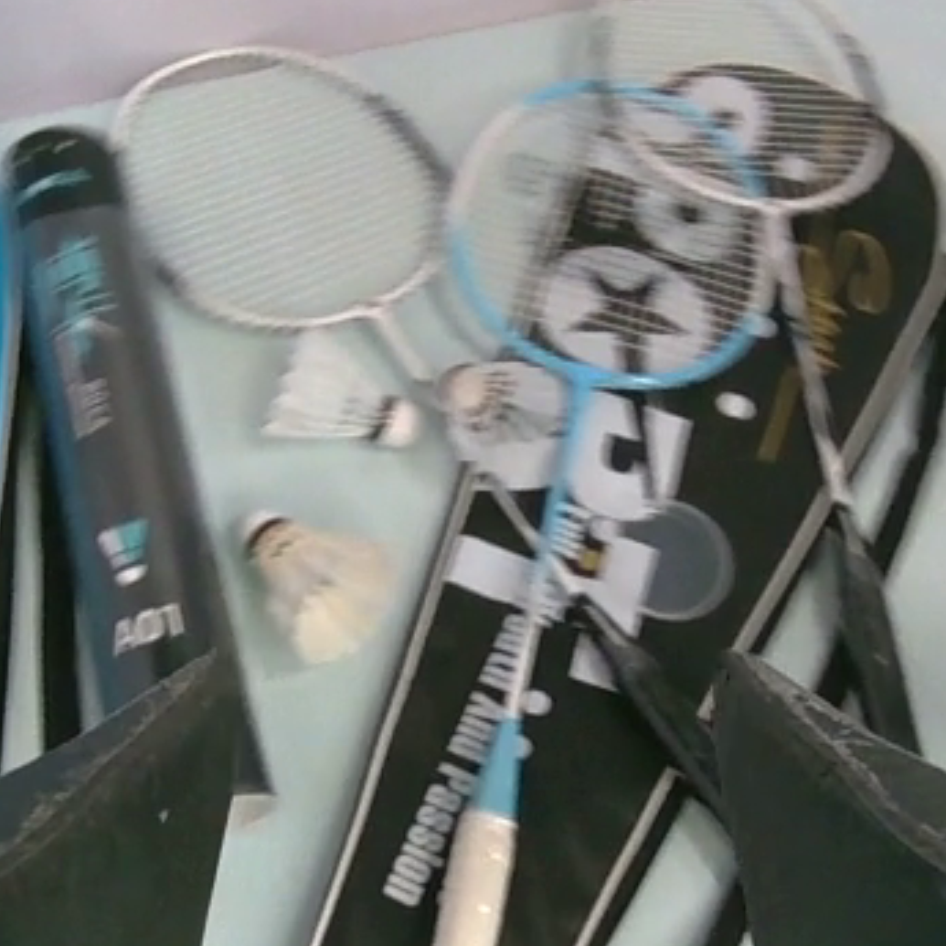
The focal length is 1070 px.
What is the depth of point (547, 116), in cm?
69.1
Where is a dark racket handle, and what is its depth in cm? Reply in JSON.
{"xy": [867, 623], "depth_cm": 54.8}
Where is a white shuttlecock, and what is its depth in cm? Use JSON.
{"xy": [330, 577], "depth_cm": 50.0}
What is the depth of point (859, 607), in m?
0.55
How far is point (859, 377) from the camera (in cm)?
62.7
